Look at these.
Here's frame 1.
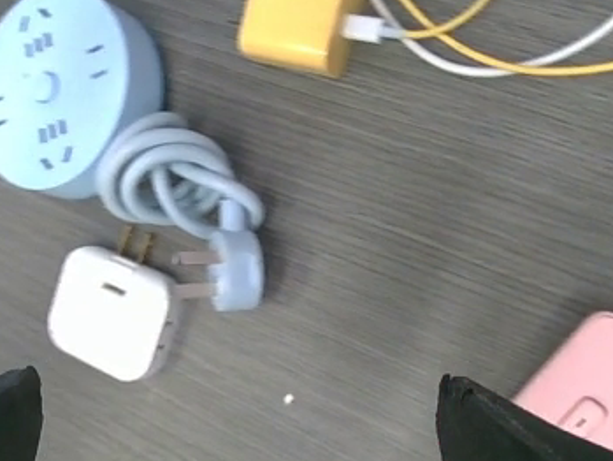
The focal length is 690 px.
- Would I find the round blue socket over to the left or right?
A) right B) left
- B
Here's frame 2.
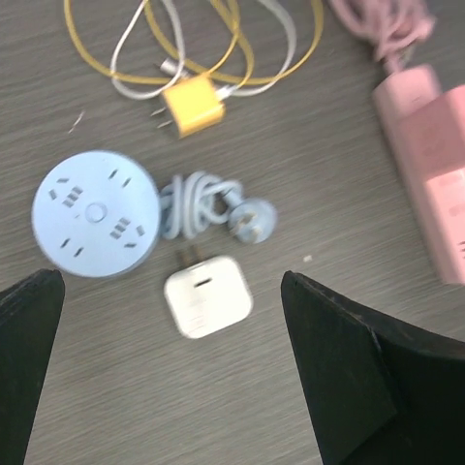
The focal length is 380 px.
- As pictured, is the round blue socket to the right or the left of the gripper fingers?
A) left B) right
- A
